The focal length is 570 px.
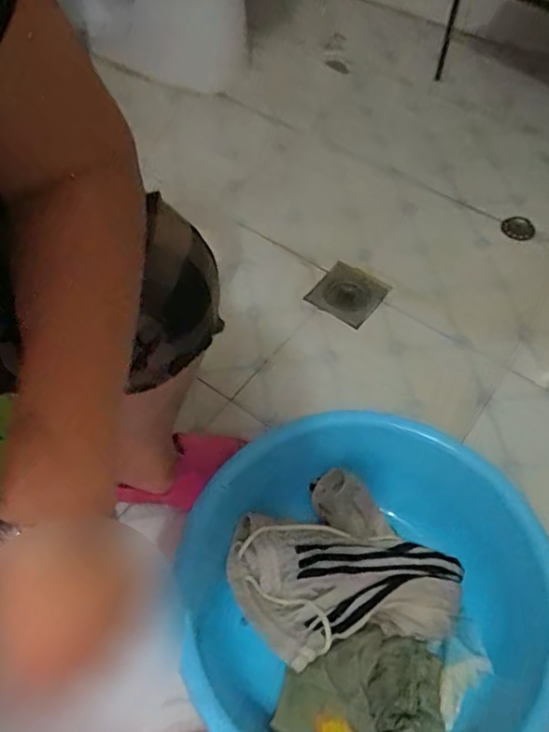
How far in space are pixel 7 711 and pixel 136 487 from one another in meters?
0.263

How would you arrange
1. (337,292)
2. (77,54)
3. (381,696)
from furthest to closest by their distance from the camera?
1. (337,292)
2. (381,696)
3. (77,54)

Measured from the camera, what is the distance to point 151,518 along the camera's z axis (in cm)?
68.2

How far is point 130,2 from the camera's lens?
1215 millimetres

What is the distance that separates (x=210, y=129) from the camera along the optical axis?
128.8 cm

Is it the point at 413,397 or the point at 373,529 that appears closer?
the point at 373,529

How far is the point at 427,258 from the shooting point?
1048mm

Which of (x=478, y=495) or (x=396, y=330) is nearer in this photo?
(x=478, y=495)

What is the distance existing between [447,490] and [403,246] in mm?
556

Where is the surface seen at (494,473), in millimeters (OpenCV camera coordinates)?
(238, 117, 617)

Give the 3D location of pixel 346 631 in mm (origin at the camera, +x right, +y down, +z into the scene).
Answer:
(75, 275, 590)

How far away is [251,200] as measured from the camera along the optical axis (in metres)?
1.200

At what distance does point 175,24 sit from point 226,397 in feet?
2.906

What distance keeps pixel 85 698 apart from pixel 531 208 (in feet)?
3.880

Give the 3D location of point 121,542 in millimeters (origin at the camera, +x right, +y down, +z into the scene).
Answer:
(-182, 211, 681)

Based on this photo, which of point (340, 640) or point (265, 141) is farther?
point (265, 141)

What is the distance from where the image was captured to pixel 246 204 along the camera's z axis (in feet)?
3.946

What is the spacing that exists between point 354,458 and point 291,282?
1.246 feet

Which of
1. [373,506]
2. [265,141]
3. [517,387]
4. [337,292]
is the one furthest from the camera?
[265,141]

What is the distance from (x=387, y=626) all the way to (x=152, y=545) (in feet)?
0.917

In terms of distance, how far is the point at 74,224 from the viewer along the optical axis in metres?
0.319

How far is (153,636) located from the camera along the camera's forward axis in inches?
25.37

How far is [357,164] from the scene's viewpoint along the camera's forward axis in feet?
3.680
